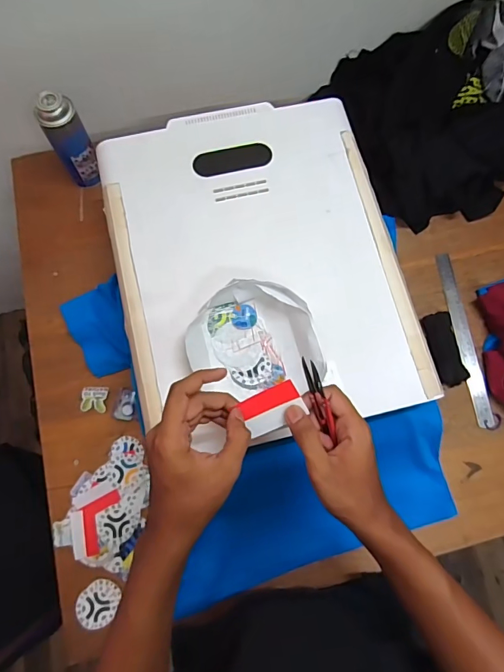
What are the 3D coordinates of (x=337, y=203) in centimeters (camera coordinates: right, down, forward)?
(12.9, -20.0, 63.4)

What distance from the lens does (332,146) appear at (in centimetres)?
65.7

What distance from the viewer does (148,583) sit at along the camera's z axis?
34.4 centimetres

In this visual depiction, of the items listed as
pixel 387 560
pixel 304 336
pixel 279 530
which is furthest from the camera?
pixel 279 530

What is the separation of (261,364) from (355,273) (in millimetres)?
193

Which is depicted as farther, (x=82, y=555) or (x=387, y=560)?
(x=82, y=555)

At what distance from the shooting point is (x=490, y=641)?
1.113 feet

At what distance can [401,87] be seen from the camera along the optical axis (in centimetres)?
79.0

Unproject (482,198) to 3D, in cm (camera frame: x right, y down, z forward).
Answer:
(44.2, -26.3, 80.8)

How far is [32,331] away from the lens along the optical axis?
75.0cm

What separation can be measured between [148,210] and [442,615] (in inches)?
23.17

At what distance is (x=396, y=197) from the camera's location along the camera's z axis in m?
0.78

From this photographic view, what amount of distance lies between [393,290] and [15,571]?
88.7 centimetres

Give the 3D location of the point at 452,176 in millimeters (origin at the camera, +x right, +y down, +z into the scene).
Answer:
(368, -292, 772)

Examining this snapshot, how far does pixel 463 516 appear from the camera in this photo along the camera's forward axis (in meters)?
0.68

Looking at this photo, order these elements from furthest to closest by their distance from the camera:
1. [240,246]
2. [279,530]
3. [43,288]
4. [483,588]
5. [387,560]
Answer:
[483,588] → [43,288] → [279,530] → [240,246] → [387,560]

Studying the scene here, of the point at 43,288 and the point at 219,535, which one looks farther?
the point at 43,288

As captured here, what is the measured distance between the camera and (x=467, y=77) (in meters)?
0.78

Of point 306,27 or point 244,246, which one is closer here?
point 244,246

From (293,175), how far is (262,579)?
63.3 centimetres

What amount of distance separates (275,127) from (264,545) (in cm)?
66.9

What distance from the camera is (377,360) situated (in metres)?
0.59

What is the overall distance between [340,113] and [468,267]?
0.37 m
